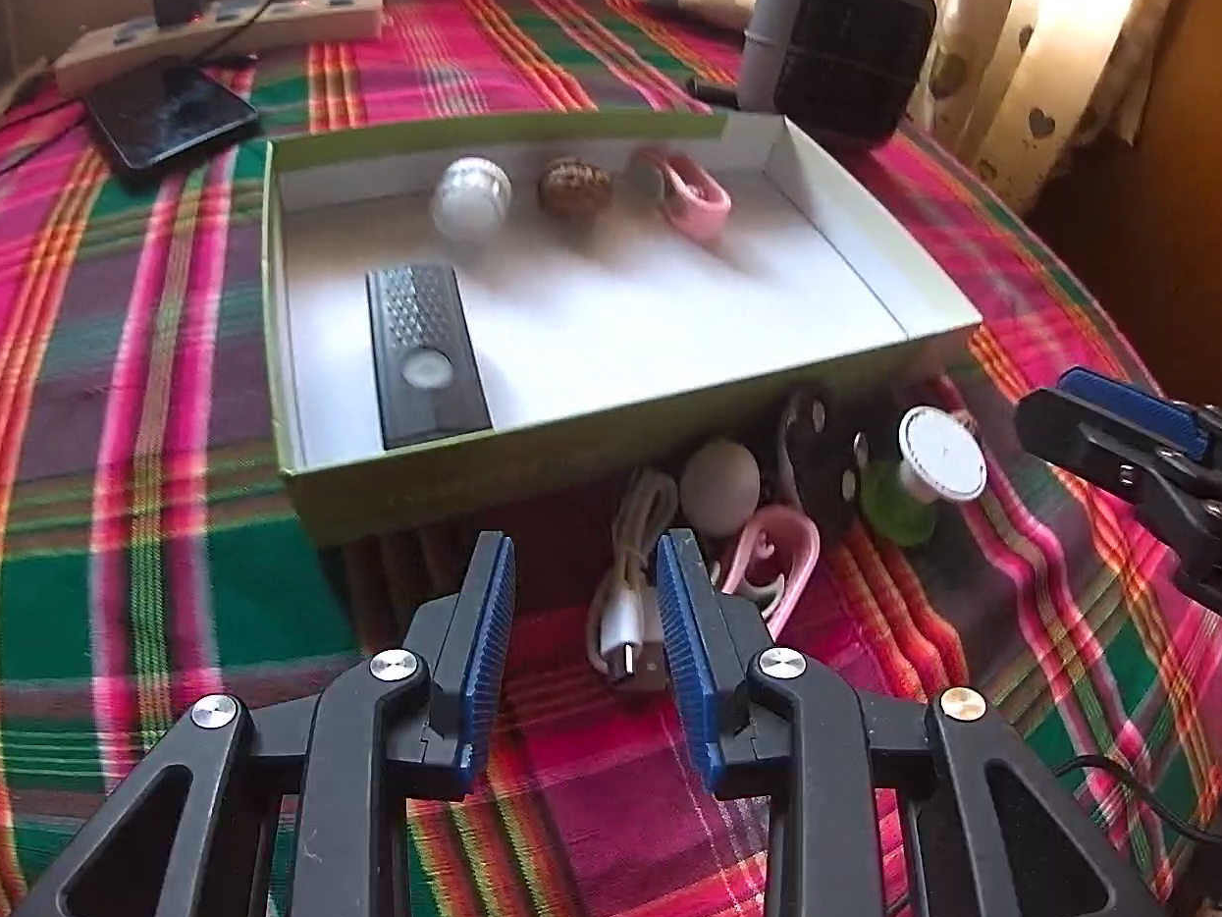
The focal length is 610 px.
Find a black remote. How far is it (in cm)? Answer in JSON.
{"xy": [428, 381], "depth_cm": 14.7}
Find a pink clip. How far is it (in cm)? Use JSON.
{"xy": [695, 204], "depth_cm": 23.5}
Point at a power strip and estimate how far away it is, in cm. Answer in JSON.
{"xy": [341, 14], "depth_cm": 32.4}
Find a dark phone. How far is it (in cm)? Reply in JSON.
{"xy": [155, 115], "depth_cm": 23.8}
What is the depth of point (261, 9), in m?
0.298
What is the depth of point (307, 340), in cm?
17.7
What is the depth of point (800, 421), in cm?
15.8
